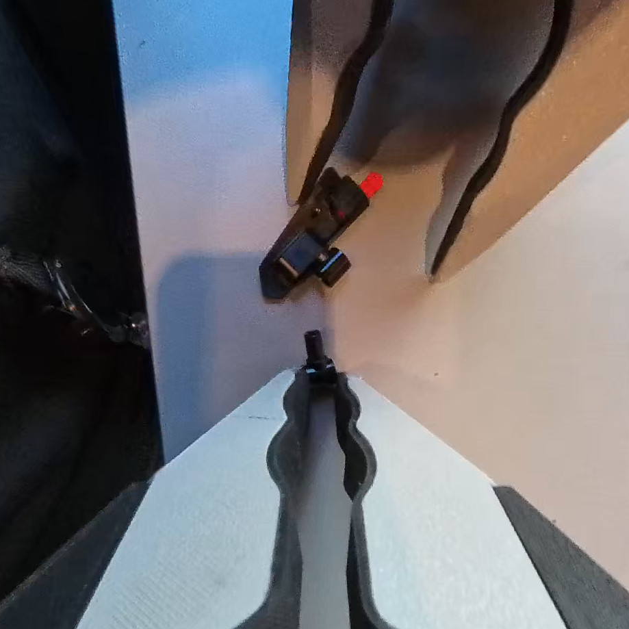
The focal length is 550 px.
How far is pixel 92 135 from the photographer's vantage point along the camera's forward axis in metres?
0.205

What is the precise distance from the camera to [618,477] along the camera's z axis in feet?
0.496

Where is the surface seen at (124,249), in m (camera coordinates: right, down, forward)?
(-0.060, -0.018, 0.185)

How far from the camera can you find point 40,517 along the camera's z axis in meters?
0.159

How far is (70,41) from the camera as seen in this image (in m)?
0.272

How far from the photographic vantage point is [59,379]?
166 mm

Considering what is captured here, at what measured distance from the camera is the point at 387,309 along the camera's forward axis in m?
0.161

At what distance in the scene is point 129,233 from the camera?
0.604 feet

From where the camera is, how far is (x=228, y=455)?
0.327ft

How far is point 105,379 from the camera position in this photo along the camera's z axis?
0.177m
